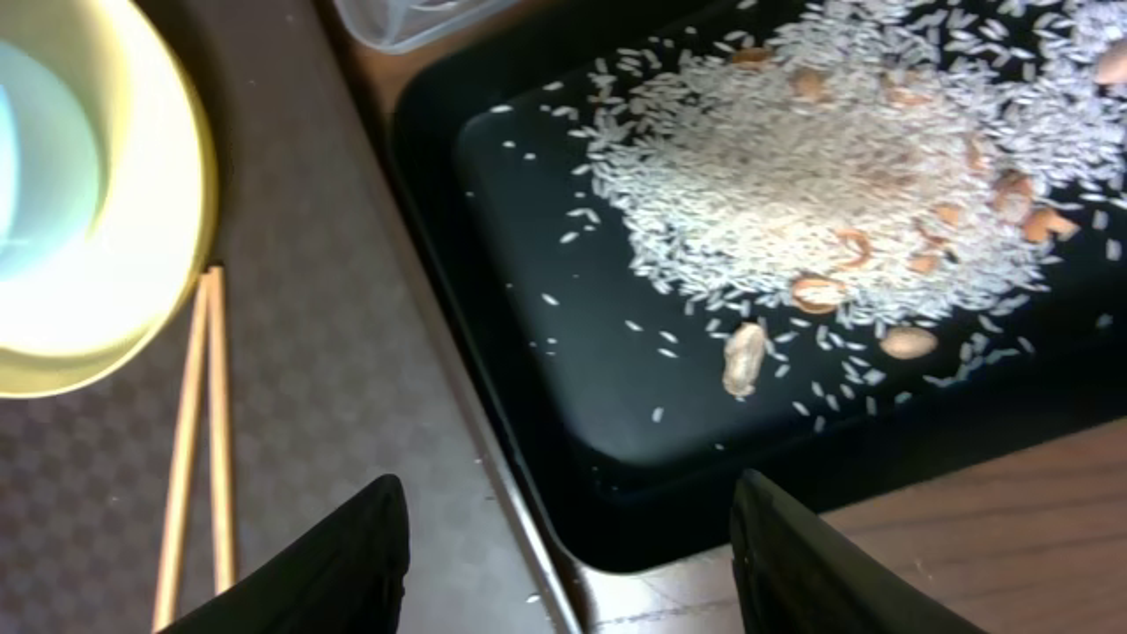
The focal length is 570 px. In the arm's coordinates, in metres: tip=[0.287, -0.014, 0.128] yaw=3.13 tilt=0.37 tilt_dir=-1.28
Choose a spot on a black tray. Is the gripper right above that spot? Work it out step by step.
Black tray: pixel (627, 476)
Spot straight below the gripper: (598, 376)
Gap right in the picture: about 0.012 m
Gap up in the picture: about -0.042 m
Picture right, in the arm's axes = (cos(yaw), sin(yaw)) = (cos(3.13), sin(3.13)) = (-1.000, 0.012)
Picture up, in the arm's axes = (-sin(yaw), cos(yaw)) = (-0.012, -1.000)
Move = gap right * picture right + gap up * picture up = 0.012 * (-1.000, 0.012) + (-0.042) * (-0.012, -1.000) = (-0.011, 0.042) m
Goal = tip + move = (0.287, -0.014) + (-0.011, 0.042) = (0.276, 0.028) m
Length of the move = sqrt((-0.011)^2 + 0.042^2) = 0.043 m
Lined up (within 0.02 m)? 0.043 >= 0.02, so no
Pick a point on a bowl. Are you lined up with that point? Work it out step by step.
Bowl: pixel (92, 302)
Spot straight below the gripper: (598, 376)
Gap right in the picture: about -0.226 m
Gap up in the picture: about 0.026 m
Picture right, in the arm's axes = (cos(yaw), sin(yaw)) = (cos(3.13), sin(3.13)) = (-1.000, 0.012)
Picture up, in the arm's axes = (-sin(yaw), cos(yaw)) = (-0.012, -1.000)
Move = gap right * picture right + gap up * picture up = -0.226 * (-1.000, 0.012) + 0.026 * (-0.012, -1.000) = (0.226, -0.029) m
Goal = tip + move = (0.287, -0.014) + (0.226, -0.029) = (0.513, -0.043) m
Length of the move = sqrt(0.226^2 + (-0.029)^2) = 0.228 m
Lined up (within 0.02 m)? 0.228 >= 0.02, so no
